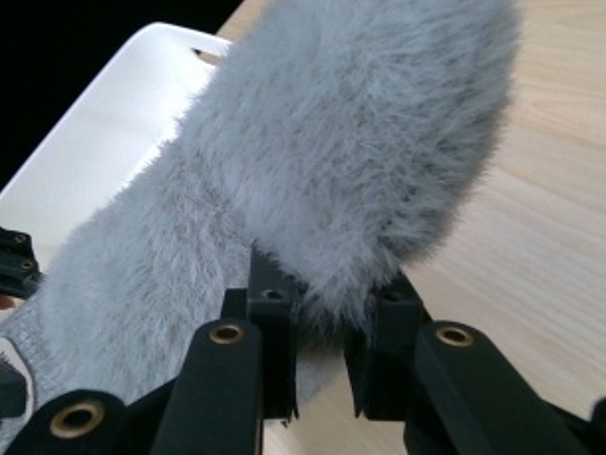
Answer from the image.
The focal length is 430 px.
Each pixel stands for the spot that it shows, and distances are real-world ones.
spatial distance the point at 16,283 to the point at 150,303 - 13.7 cm
larger camera distance the point at 275,94 or the point at 573,281 - The point at 573,281
the point at 408,84 camera distance - 7.9 cm
distance between the point at 148,151 and the point at 408,84 - 43.9 cm
viewer distance to the point at 150,303 - 11.8 cm
farther of the point at 336,151 and the point at 148,151 - The point at 148,151
